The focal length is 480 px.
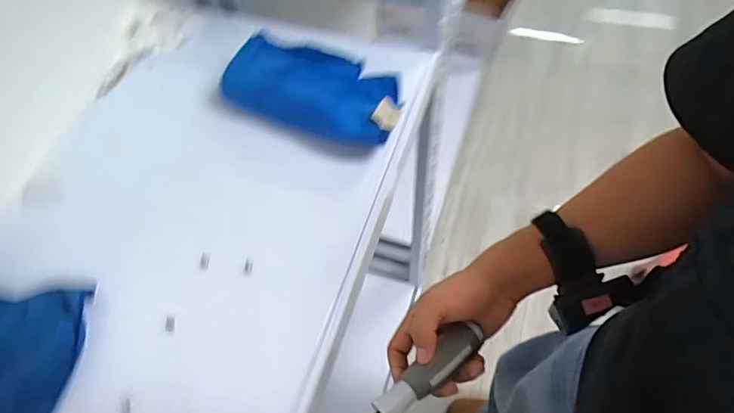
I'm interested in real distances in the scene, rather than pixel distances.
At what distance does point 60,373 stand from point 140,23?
0.46 metres

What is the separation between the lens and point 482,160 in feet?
5.69

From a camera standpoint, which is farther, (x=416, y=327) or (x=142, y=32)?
(x=142, y=32)

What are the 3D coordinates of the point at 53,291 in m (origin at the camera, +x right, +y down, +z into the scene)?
(-0.301, 0.082, 0.463)

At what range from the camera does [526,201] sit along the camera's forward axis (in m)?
1.58

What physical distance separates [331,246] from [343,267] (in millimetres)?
27

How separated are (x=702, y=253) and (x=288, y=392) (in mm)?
378

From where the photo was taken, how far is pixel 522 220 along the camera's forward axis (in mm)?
1580

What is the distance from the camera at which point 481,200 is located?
1.53 metres

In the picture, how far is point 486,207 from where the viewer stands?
153.7 centimetres

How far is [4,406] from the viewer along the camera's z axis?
401mm

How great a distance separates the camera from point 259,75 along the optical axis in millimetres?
559

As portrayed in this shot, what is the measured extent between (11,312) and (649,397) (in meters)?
0.53

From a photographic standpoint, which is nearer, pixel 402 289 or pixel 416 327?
pixel 416 327

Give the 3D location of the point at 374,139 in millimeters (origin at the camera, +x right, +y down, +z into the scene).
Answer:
(9, -72, 521)

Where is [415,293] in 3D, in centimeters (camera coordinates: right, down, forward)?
(13.8, 24.7, 136.4)

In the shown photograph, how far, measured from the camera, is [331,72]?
1.798 ft

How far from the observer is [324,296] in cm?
52.4

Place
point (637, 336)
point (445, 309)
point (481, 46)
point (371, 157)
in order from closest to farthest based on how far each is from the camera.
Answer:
point (637, 336) → point (445, 309) → point (371, 157) → point (481, 46)

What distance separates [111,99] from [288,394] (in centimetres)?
43.5

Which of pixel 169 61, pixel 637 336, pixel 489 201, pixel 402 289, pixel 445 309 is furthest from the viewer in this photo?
pixel 489 201

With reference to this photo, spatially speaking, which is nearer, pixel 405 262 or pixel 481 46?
pixel 405 262

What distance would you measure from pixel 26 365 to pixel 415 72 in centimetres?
54.0
